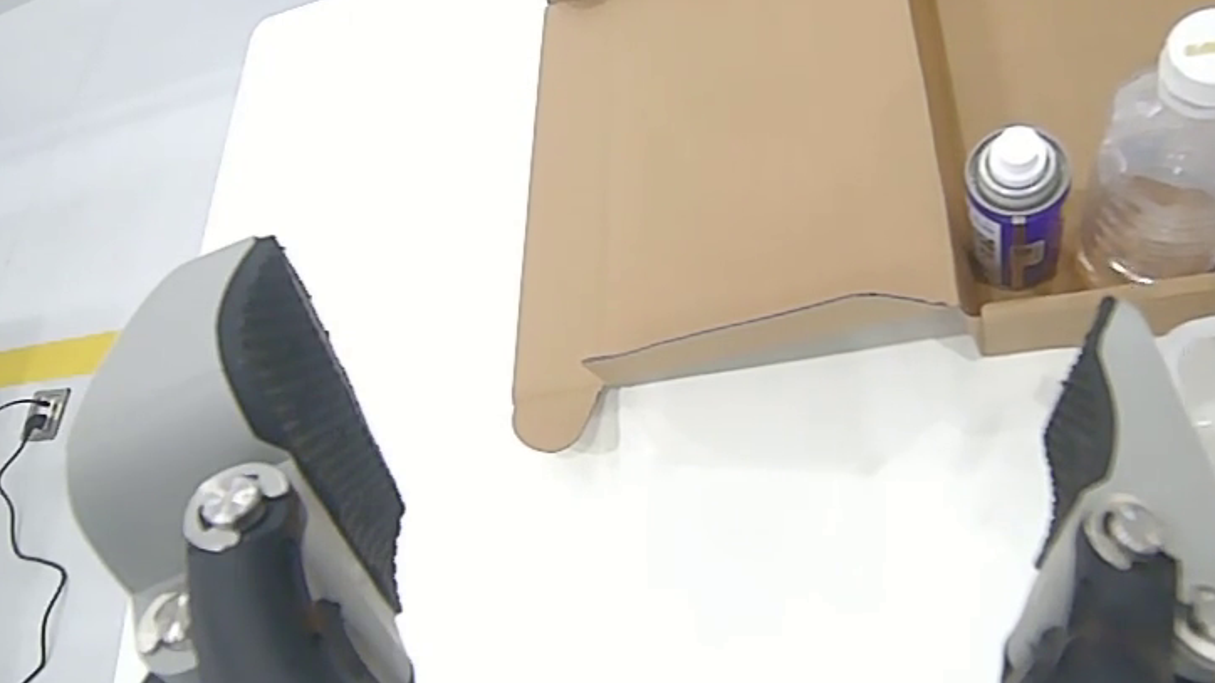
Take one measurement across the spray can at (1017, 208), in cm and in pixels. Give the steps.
True span ≈ 4.2 cm
Edges: (967, 208), (1064, 208)
Apparent span = 1064 - 967 = 97 px
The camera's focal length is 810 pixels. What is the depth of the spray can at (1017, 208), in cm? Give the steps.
Distance = focal length * true span / apparent span = 810 * 4.2 / 97 = 35.1 cm
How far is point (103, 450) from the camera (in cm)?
8.8
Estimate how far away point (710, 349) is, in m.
0.390
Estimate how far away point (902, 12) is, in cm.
43.5
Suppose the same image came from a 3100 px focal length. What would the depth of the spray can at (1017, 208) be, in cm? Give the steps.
Distance = focal length * true span / apparent span = 3100 * 4.2 / 97 = 134.2 cm
